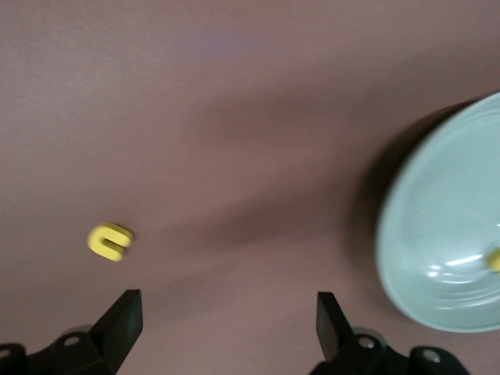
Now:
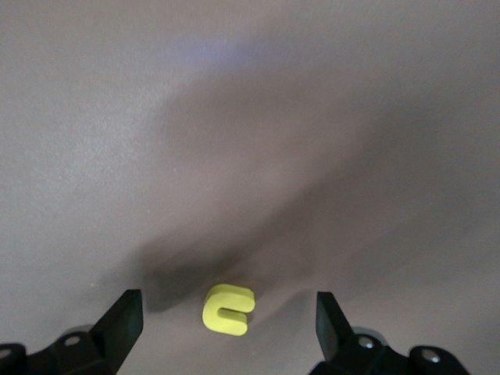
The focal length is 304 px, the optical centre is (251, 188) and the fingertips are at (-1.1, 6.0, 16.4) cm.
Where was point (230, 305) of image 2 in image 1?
[112, 239]
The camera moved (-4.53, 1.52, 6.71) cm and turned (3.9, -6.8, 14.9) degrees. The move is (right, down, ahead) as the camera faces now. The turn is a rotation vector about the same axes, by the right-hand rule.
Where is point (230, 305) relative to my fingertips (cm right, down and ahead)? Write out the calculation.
Same point in image 1: (112, 239)
Lens distortion: small
Without the rotation = (112, 239) rotated by (-3.9, 6.8, -14.9) degrees = (171, 287)
Parallax in x = 171 − 230 = -59 px
Pixels from centre = 171 − 251 = -80 px
Depth = (focal length × move right − pixels from centre × move ahead) / parallax = (304 × (-4.53) − (-80) × 6.71) / (-59) = (-1377.12 − (-536.8)) / (-59) = -840.32 / (-59) = 14.2 cm
Right of the camera = (x − centre x) × depth / focal length = (230 − 251) × 14.2 / 304 = -1.0 cm
Down from the camera = (y − centre y) × depth / focal length = (305 − 188) × 14.2 / 304 = 5.5 cm
From the fingertips = (right, down, depth) − fingertips = (-1.0, 5.5, 14.2) − (-1.1, 6.0, 16.4) = (0.1, -0.5, -2.2) cm
Between the fingers? yes
